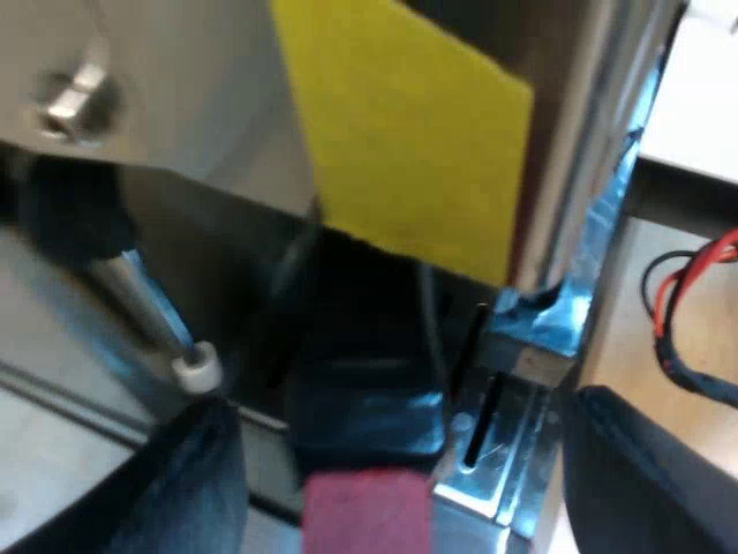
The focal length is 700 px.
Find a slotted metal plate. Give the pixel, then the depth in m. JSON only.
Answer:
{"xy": [507, 427], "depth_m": 0.252}

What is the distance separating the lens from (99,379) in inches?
10.36

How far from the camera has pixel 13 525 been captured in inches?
9.60

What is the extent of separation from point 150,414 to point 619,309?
22.1cm

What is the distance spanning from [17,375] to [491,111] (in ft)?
0.834

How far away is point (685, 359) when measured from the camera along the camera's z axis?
12.76 inches

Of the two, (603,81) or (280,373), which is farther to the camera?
(280,373)

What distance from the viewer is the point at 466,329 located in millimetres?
272

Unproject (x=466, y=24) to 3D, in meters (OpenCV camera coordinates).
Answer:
(0.008, -0.024, 0.062)

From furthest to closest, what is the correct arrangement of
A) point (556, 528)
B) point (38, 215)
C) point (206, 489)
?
point (556, 528) > point (38, 215) > point (206, 489)

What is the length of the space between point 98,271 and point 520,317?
0.106 m

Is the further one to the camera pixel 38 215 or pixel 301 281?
pixel 301 281

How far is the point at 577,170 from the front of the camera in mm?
69

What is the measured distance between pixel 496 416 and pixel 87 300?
144 millimetres

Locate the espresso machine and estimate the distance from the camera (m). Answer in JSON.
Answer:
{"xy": [174, 69], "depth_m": 0.082}

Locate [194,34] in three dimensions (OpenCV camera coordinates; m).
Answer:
(-0.020, -0.028, 0.077)

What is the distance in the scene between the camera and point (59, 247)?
5.70 inches

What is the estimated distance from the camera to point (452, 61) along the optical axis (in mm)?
64

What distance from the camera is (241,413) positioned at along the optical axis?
0.257m

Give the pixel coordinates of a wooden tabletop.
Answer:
(646, 346)
